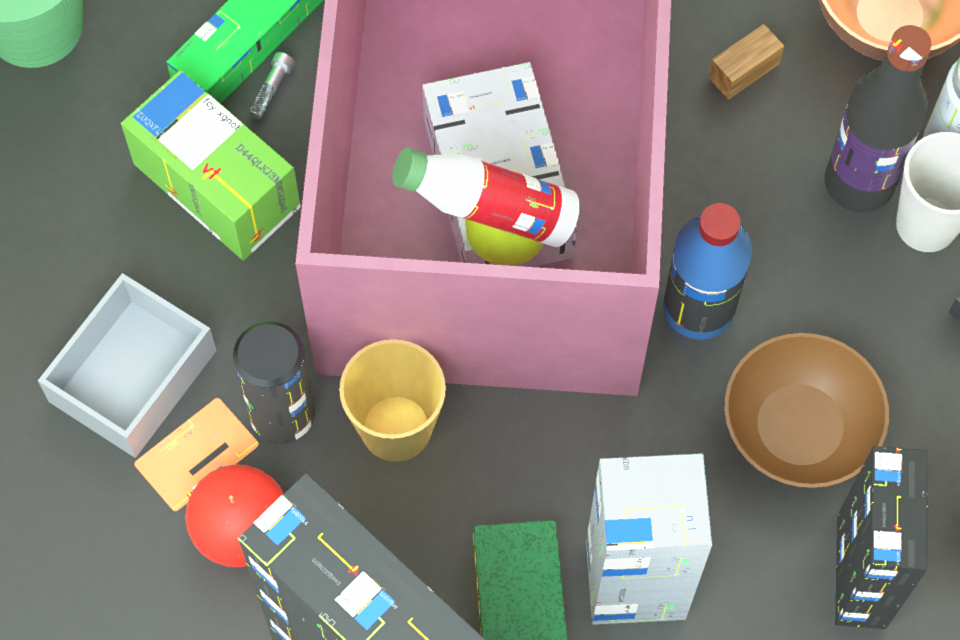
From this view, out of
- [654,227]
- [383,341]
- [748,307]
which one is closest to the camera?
[654,227]

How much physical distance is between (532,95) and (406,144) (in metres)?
0.12

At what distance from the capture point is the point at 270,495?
5.424ft

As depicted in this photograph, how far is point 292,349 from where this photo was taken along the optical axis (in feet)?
5.32

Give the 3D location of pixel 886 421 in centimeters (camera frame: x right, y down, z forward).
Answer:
(31.8, 7.9, 170.2)

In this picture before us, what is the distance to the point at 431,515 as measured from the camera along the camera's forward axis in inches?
67.42

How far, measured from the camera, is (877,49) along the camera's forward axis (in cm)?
180.6

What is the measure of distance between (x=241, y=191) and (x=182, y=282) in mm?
104

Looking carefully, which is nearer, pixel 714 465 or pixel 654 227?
pixel 654 227

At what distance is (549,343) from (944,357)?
1.118ft

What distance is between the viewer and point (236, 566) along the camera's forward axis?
5.456 ft

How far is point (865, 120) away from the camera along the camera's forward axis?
5.533ft

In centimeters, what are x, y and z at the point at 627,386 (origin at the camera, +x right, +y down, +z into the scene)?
(11.8, 5.3, 173.4)

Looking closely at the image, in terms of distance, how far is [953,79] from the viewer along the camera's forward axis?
1727 mm

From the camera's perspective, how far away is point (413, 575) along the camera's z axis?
1.39 m

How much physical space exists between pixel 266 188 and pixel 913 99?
1.679 feet

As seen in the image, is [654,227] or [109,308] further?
[109,308]

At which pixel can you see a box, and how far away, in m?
(212, 164), 1.745 m
